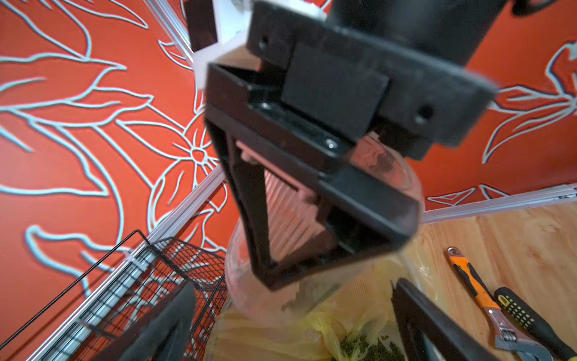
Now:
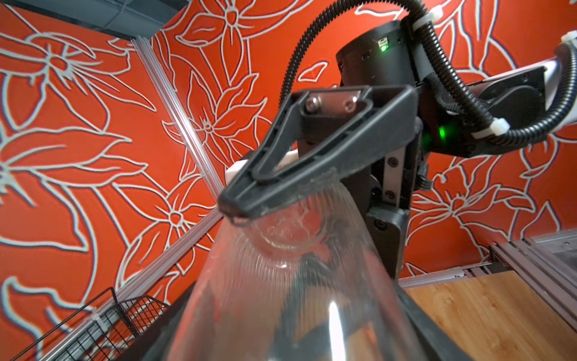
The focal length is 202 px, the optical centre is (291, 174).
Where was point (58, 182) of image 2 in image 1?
[50, 123]
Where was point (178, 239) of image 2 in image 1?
[205, 176]
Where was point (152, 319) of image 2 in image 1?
[192, 257]
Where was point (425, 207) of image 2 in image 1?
[528, 106]
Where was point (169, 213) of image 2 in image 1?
[191, 150]
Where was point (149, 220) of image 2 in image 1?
[169, 159]
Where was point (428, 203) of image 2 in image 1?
[535, 98]
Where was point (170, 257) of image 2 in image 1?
[199, 196]
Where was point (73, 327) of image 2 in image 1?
[114, 267]
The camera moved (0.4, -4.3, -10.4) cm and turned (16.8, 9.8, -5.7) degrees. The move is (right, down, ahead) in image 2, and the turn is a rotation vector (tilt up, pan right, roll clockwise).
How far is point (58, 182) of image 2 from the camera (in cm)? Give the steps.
Match in image 1: (50, 123)
Lens distortion: small
Without the rotation = (50, 123) rotated by (-16.8, -9.8, 5.7) degrees = (-32, 148)
Parallax in x = -32 − 58 = -90 px
Pixels from centre = -32 − 291 = -323 px
Depth = (focal length × move right − pixels from centre × move ahead) ÷ parallax = (202 × 0.4 − (-323) × (-10.4)) ÷ (-90) = (80.8 − 3359.2) ÷ (-90) = -3278.4 ÷ (-90) = 36.4 cm
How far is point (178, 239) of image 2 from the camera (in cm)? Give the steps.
Match in image 1: (205, 176)
Lens distortion: small
Without the rotation = (205, 176) rotated by (-16.8, -9.8, 5.7) degrees = (152, 229)
Parallax in x = 152 − 178 = -26 px
Pixels from centre = 152 − 291 = -139 px
Depth = (focal length × move right − pixels from centre × move ahead) ÷ parallax = (202 × 0.4 − (-139) × (-10.4)) ÷ (-26) = (80.8 − 1445.6) ÷ (-26) = -1364.8 ÷ (-26) = 52.5 cm
